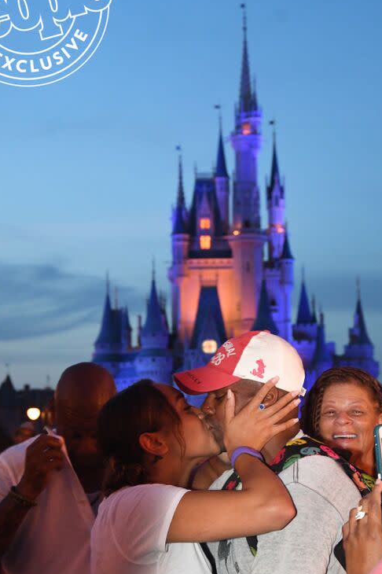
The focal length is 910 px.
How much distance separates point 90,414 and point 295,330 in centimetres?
7620

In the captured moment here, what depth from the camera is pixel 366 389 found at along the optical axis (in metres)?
2.89

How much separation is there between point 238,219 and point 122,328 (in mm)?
13754

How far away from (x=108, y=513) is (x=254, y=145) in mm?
76590

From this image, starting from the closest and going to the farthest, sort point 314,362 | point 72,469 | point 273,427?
point 273,427
point 72,469
point 314,362

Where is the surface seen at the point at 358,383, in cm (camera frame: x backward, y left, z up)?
(-289, -53, -31)

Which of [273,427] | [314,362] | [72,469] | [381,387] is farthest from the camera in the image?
[314,362]

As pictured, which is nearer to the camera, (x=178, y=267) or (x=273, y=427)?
(x=273, y=427)

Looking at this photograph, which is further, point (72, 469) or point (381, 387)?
point (72, 469)

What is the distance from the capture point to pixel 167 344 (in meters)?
73.5

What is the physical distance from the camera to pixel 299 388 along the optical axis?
8.24ft

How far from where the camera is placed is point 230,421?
8.10 ft

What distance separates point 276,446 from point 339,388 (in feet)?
1.26

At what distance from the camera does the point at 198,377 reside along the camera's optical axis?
8.49ft

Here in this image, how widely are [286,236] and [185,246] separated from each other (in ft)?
30.9

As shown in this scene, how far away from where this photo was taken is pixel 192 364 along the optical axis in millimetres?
69008

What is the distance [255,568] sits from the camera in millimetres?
2195

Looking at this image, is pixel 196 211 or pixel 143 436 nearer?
pixel 143 436

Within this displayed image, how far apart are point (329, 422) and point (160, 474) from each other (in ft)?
1.92

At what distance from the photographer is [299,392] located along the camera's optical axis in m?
2.51

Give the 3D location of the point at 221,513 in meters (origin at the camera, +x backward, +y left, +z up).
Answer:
(-2.26, -0.08, -0.56)

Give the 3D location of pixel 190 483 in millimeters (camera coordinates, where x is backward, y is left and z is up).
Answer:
(-3083, 1, -665)

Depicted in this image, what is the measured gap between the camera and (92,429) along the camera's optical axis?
4.00 m
